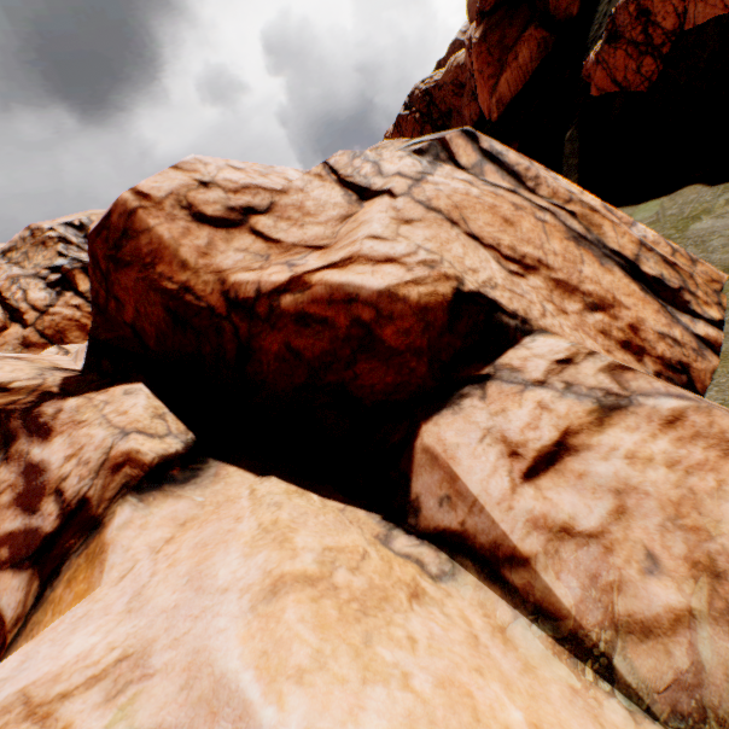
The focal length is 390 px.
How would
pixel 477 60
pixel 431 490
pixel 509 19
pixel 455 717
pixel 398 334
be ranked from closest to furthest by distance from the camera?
pixel 455 717 → pixel 431 490 → pixel 398 334 → pixel 509 19 → pixel 477 60

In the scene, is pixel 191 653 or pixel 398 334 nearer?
pixel 191 653

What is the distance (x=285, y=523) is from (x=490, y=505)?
214cm

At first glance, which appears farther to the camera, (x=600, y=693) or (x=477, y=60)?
(x=477, y=60)

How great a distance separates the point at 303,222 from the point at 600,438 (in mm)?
5713

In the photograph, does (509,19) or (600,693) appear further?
(509,19)

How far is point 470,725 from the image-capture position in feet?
7.43

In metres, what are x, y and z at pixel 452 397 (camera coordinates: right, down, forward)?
(1.16, 0.44, 5.08)

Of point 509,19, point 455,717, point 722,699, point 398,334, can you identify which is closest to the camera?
point 455,717

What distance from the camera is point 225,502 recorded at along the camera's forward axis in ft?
15.3

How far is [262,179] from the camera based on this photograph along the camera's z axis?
777 cm

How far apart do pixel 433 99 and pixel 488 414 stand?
57.8 m

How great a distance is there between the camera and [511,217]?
7.61 meters

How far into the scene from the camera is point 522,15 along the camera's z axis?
30.4 m

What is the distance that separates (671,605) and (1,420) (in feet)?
25.2

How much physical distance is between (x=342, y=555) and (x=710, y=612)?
9.62ft

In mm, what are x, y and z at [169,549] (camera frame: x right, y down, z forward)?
(-1964, 1871, 3878)

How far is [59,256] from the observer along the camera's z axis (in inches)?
1574

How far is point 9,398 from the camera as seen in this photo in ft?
18.2

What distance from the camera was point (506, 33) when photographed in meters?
31.2

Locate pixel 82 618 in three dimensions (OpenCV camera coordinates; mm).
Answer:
(-2286, 2064, 3115)

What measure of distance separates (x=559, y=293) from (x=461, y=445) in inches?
162

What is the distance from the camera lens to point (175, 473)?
4936mm
